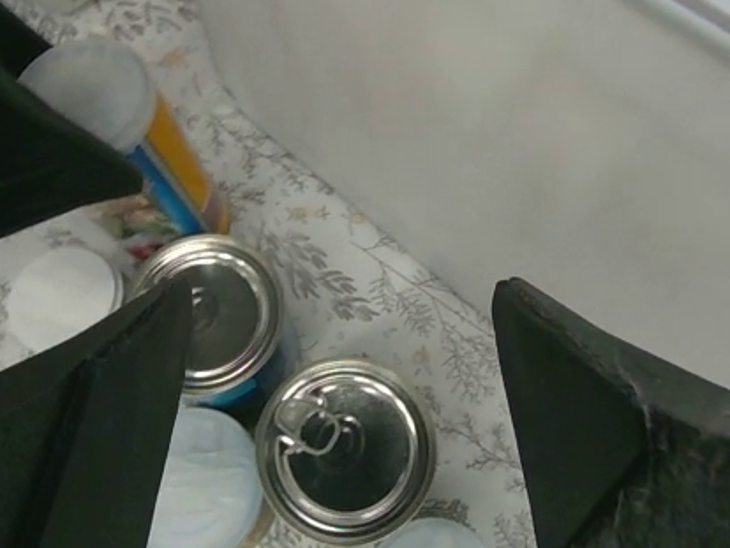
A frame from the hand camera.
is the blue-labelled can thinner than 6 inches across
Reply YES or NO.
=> YES
